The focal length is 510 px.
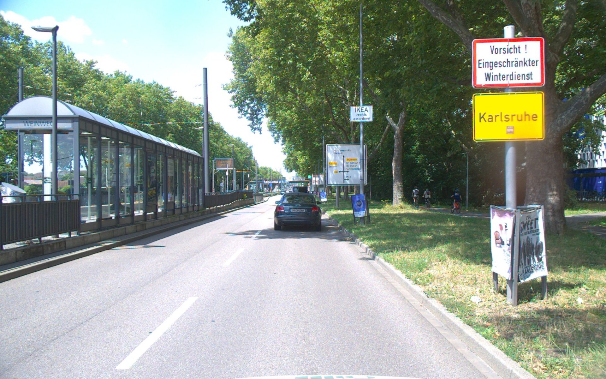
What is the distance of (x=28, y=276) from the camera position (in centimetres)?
896

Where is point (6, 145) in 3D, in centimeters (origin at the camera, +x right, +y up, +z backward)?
(-2771, 363, -4688)

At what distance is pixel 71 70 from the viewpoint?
191 ft

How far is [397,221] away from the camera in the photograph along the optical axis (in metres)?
22.2

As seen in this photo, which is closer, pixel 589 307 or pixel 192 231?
pixel 589 307

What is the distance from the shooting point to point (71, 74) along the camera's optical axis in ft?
193

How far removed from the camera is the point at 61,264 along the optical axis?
33.4 ft

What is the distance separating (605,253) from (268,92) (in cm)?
3093

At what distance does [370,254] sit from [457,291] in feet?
17.9

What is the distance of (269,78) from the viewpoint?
126 ft

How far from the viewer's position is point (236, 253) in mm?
13311

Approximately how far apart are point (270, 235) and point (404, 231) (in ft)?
15.9

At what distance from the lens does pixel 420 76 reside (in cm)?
1971

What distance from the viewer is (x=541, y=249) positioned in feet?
39.4

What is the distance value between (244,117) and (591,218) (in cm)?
3254

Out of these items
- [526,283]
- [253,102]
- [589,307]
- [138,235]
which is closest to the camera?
[589,307]

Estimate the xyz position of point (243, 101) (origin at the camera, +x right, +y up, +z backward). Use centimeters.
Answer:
(-629, 796, -4992)

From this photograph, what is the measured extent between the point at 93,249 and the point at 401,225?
10869 millimetres

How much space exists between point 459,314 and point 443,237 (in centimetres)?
858

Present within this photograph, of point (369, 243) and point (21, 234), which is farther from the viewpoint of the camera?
point (369, 243)

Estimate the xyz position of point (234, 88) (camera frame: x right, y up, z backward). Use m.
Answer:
(-6.93, 8.71, -47.79)

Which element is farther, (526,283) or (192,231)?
(192,231)

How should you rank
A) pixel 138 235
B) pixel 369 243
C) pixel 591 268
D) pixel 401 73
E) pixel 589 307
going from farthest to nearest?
pixel 401 73 → pixel 138 235 → pixel 369 243 → pixel 591 268 → pixel 589 307
